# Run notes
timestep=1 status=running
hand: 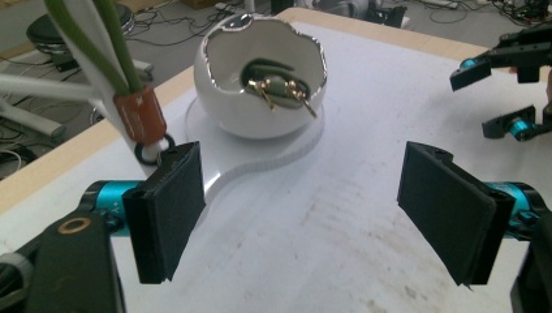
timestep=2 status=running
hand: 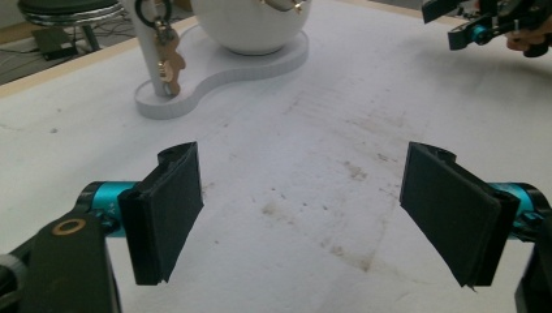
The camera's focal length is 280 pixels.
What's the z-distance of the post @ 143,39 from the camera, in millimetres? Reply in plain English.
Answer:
The camera is separated from the post @ 143,39 by 228 mm.
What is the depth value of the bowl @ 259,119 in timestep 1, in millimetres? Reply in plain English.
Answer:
The distance between the lens and the bowl @ 259,119 in timestep 1 is 256 mm.
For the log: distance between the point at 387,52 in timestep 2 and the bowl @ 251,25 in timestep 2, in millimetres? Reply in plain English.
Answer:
The actual distance between the point at 387,52 in timestep 2 and the bowl @ 251,25 in timestep 2 is close to 207 mm.
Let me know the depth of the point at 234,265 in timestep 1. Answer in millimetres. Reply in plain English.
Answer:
The point at 234,265 in timestep 1 is at a depth of 228 mm.
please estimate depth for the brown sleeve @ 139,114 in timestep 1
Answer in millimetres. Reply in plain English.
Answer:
Looking through the camera, the brown sleeve @ 139,114 in timestep 1 is about 166 mm away.
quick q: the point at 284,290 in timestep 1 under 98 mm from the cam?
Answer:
No
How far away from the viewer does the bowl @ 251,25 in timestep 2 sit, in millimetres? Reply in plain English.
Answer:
The distance between the lens and the bowl @ 251,25 in timestep 2 is 284 mm.
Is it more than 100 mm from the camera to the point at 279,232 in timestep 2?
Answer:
Yes
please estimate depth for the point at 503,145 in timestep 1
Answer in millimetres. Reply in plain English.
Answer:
Seen from the camera, the point at 503,145 in timestep 1 lies at a depth of 315 mm.
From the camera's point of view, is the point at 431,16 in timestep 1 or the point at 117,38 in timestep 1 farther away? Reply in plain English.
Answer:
Of the point at 117,38 in timestep 1 and the point at 431,16 in timestep 1, the camera is farther from the point at 431,16 in timestep 1.
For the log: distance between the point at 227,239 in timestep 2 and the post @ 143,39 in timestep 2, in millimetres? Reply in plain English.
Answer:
The point at 227,239 in timestep 2 and the post @ 143,39 in timestep 2 sit about 174 mm from each other.
